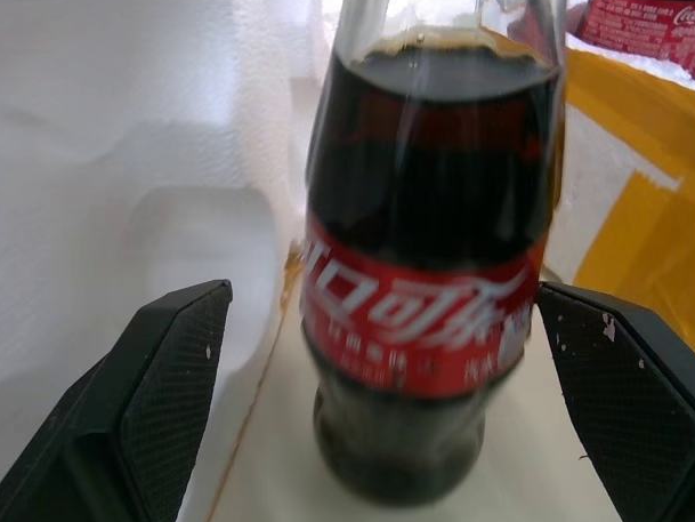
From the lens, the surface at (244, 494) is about 15cm away.
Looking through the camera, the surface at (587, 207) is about 17cm away.
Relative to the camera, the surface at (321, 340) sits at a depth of 9cm.
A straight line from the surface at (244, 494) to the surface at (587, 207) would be 16cm long.
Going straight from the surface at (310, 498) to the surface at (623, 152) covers 16cm.
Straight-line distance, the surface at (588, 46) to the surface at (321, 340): 16cm.
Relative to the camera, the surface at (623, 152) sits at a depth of 15cm.
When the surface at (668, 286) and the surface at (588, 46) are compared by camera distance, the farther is the surface at (588, 46).
